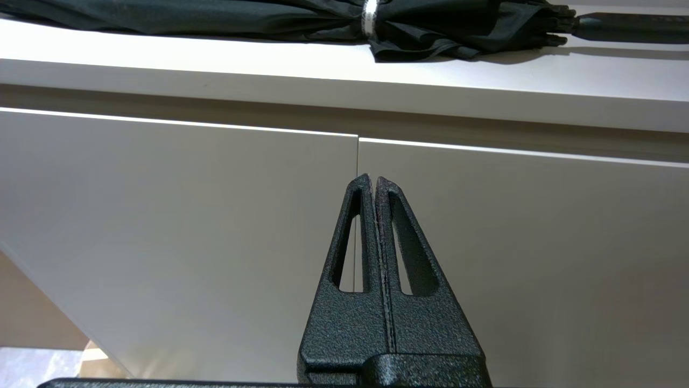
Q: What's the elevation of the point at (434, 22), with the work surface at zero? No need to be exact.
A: approximately 1 inch
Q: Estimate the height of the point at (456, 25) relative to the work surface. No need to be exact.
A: approximately 1 inch
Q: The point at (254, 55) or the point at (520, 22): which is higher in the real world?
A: the point at (520, 22)
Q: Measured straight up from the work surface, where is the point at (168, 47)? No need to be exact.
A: approximately 0 inches
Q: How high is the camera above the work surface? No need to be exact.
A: approximately 5 inches
